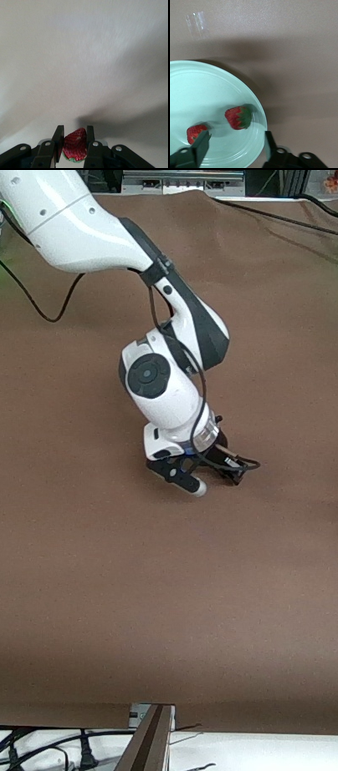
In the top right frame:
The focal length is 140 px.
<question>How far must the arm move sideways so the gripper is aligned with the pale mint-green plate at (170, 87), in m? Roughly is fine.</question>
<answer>left 0.09m</answer>
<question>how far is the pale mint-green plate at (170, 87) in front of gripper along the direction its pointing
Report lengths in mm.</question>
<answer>approximately 24mm</answer>
